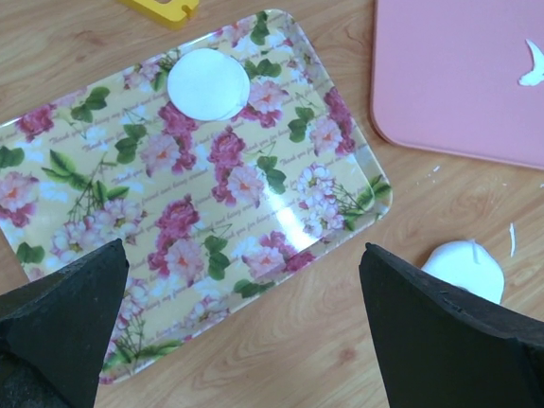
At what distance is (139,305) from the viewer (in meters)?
0.317

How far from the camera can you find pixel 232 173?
349 mm

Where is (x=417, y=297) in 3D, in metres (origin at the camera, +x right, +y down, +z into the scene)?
(0.036, 0.023, 0.103)

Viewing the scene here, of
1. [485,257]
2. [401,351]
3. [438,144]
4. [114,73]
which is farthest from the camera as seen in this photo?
[438,144]

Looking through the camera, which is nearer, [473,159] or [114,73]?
[114,73]

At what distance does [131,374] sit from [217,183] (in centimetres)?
16.2

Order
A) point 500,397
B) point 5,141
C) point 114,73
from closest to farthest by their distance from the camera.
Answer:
1. point 500,397
2. point 5,141
3. point 114,73

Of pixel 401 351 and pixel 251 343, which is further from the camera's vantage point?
pixel 251 343

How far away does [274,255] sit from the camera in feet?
1.153

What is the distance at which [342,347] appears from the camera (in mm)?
359

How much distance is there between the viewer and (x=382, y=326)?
0.418ft

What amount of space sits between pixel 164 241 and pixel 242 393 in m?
0.139

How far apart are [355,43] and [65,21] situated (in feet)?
0.873

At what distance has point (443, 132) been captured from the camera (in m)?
0.415

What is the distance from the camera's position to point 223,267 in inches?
13.30

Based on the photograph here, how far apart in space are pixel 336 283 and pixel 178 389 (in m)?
0.158

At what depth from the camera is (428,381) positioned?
9.8cm

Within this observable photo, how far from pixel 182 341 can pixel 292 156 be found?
0.180 meters

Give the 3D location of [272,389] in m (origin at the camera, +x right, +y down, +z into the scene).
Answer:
(0.000, 0.153, 0.339)

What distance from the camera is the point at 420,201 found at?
0.400 m

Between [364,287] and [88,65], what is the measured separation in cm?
30.3

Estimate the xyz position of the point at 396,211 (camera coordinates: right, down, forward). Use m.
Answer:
(0.116, 0.007, 0.392)

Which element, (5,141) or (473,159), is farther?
(473,159)
